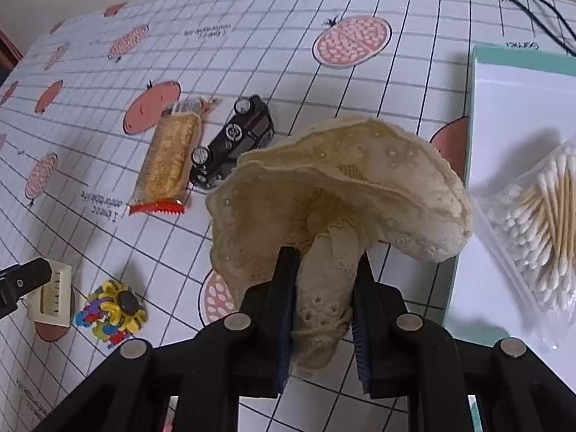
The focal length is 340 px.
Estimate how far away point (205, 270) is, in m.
0.204
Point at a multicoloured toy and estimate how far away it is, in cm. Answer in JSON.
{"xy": [112, 310], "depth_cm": 17.0}
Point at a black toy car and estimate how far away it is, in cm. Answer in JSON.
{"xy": [249, 129], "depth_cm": 21.8}
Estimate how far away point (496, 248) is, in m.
0.157
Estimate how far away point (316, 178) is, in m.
0.111
